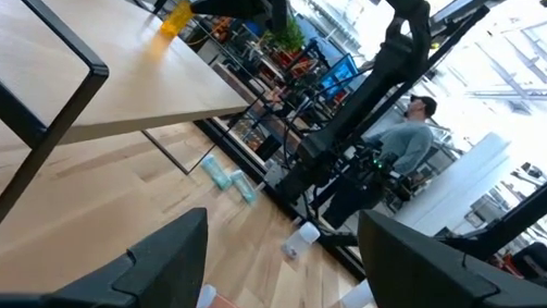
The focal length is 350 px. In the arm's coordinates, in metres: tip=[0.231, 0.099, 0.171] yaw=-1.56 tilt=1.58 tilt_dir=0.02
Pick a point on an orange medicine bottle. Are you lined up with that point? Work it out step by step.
Orange medicine bottle: at (174, 15)
Spot straight below the gripper: below the picture
Error right in the picture ≈ -0.147 m
Error up in the picture ≈ 0.393 m
Picture right, in the arm's axes = (cos(yaw), sin(yaw)) = (cos(-1.56), sin(-1.56)) = (0.011, -1.000)
Picture up, in the arm's axes = (-sin(yaw), cos(yaw)) = (1.000, 0.011)
Move = error right · picture right + error up · picture up = -0.147 · (0.011, -1.000) + 0.393 · (1.000, 0.011) = (0.391, 0.151) m
New position = tip + move = (0.231, 0.099) + (0.391, 0.151) = (0.622, 0.250) m
Distance to move = √(0.391² + 0.151²) = 0.419 m
Lined up (within 0.02 m)? 0.419 ≥ 0.02, so no
